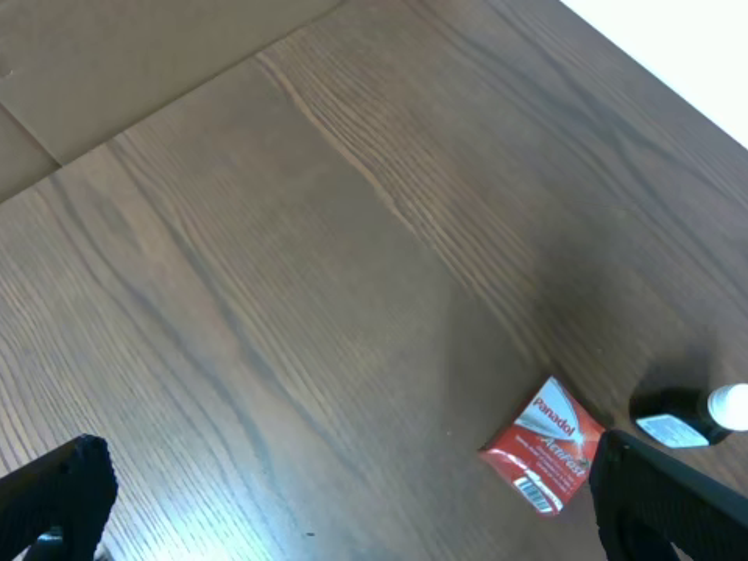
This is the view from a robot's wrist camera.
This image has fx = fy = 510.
Right now, the white cap is 367 mm from the gripper tips.
Centering the tool tip on the red packet calls for a sideways translation of 160 mm to the right.
The red packet lies ahead of the gripper tips, along the gripper axis, by 227 mm.
